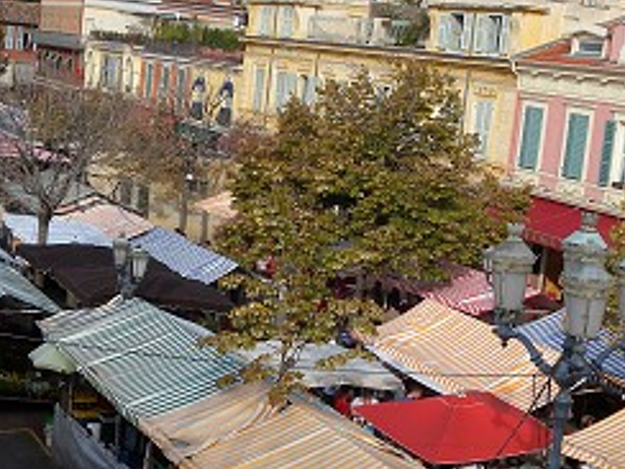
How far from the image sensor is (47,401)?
2339 cm

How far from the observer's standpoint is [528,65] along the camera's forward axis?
34.0m

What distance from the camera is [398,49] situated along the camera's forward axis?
39.3m

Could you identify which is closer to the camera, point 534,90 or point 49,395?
point 49,395

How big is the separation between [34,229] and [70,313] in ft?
45.7

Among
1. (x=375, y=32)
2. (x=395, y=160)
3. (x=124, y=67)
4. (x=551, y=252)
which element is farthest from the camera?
(x=124, y=67)

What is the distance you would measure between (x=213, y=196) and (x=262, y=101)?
7.47m

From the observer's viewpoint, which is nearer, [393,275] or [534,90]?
[393,275]

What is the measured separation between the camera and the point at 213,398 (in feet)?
55.1

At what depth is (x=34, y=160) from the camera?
35326mm

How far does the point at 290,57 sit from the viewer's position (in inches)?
1788

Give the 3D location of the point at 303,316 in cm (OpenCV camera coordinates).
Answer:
(-11, 104, 1679)

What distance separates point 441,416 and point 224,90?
1340 inches

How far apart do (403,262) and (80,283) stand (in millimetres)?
6331

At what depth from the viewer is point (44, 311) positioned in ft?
75.7

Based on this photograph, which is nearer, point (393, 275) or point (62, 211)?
point (393, 275)

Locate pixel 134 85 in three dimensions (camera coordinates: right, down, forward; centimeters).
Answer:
(-766, -639, 5795)

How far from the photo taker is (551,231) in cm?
3139

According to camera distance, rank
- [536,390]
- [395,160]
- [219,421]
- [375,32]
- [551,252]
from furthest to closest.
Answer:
1. [375,32]
2. [551,252]
3. [395,160]
4. [536,390]
5. [219,421]

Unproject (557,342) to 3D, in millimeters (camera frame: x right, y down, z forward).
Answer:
(4356, 1914, 23416)

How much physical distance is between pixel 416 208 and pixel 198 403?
1051cm

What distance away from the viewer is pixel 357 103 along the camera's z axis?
27.0m

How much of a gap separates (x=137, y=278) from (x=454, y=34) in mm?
18124
